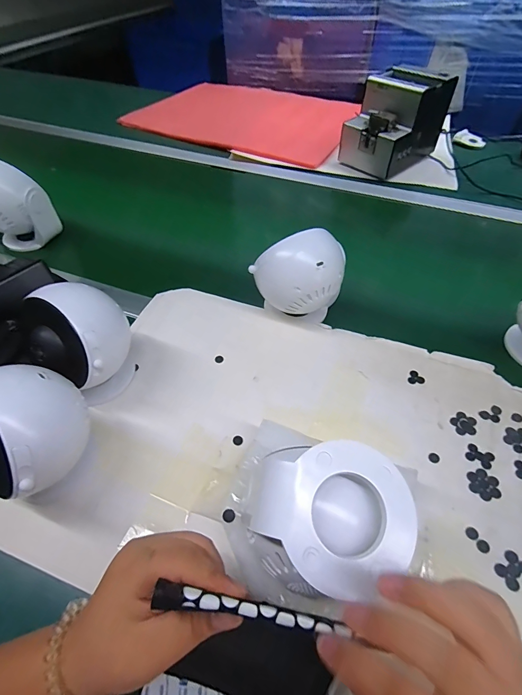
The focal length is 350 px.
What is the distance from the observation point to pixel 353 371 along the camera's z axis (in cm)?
41.6

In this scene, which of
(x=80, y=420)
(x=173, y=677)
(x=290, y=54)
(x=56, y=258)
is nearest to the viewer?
(x=173, y=677)

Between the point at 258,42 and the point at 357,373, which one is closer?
the point at 357,373

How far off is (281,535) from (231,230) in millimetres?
1123

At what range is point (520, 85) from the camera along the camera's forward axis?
862mm

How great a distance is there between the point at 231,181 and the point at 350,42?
18.28 inches

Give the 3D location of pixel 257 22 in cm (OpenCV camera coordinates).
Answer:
(-1.1, -86.5, 93.6)

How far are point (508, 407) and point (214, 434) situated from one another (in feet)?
1.059

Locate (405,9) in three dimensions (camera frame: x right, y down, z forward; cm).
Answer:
(34.6, -80.7, 84.0)

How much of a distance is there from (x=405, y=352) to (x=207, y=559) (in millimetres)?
333

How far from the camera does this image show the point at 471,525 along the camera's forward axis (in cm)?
31.6

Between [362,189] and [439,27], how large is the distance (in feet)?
1.637

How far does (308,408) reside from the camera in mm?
385

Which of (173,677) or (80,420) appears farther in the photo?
(80,420)

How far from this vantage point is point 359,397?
39.8 cm

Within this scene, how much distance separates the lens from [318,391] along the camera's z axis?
0.397 metres

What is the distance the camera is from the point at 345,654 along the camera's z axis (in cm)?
15.9

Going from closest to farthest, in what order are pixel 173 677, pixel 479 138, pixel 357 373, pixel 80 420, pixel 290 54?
pixel 173 677 → pixel 80 420 → pixel 357 373 → pixel 479 138 → pixel 290 54

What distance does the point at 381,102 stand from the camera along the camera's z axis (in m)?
0.690

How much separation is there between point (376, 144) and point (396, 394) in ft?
1.783

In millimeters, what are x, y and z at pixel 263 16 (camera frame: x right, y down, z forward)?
(6, -868, 921)

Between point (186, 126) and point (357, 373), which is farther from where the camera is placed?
point (186, 126)

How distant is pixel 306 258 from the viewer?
386mm
